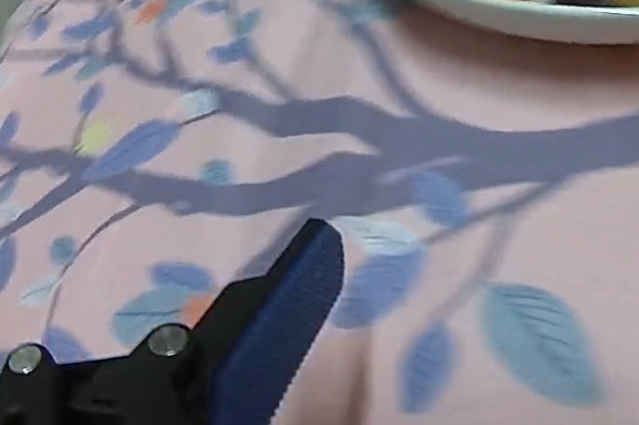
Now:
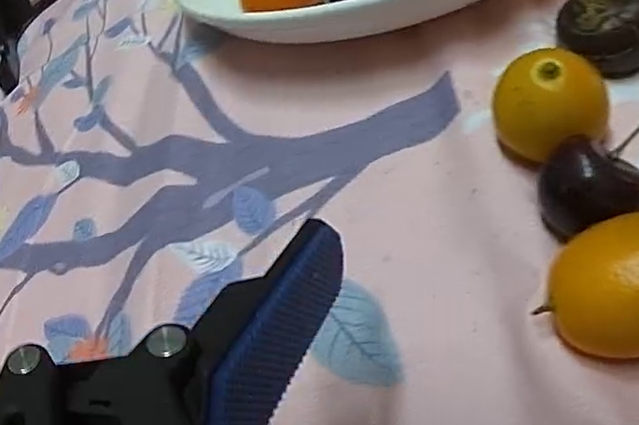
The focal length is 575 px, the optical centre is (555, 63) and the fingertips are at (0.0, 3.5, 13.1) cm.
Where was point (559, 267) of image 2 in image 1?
out of view
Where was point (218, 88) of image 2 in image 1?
[404, 57]
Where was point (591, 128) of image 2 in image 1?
out of view
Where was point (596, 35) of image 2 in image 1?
out of view
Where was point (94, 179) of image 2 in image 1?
[233, 118]
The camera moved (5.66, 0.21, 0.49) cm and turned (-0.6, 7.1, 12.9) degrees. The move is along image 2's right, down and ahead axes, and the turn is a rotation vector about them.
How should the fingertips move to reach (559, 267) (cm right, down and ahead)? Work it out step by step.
Same point in image 1: out of view, so can't triangulate
Estimated depth ≈ 12.7 cm
Right of the camera ≈ 0.1 cm
Down from the camera ≈ 4.7 cm
Offset = (right, down, depth) - fingertips = (0.1, 4.7, 12.7) - (0.0, 3.5, 13.1) = (0.1, 1.2, -0.4) cm
Is that point where the fingertips would close? maybe
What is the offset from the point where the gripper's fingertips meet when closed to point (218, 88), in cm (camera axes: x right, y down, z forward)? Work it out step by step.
Same point in image 1: (404, 57)
Lens distortion: too large to triangulate
Estimated depth ≈ 22.6 cm
Right of the camera ≈ -15.1 cm
Down from the camera ≈ 1.1 cm
Offset = (right, down, depth) - fingertips = (-15.1, 1.1, 22.6) - (0.0, 3.5, 13.1) = (-15.1, -2.4, 9.5) cm
Is that point where the fingertips would close? no
